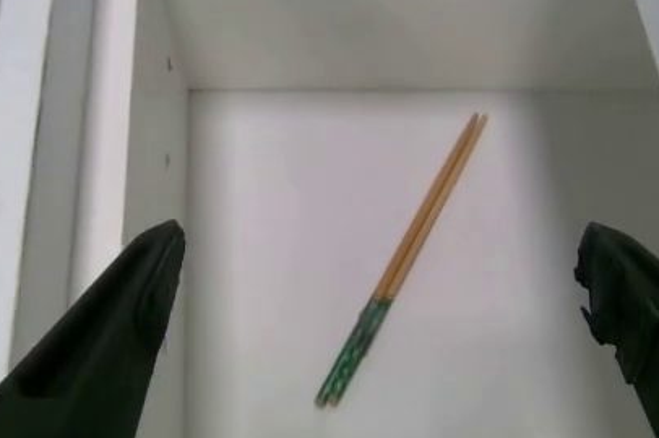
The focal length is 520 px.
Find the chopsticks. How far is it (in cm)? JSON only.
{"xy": [411, 260], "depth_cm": 34.8}
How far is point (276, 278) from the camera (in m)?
0.34
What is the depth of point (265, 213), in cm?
35.4
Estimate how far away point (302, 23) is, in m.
0.32
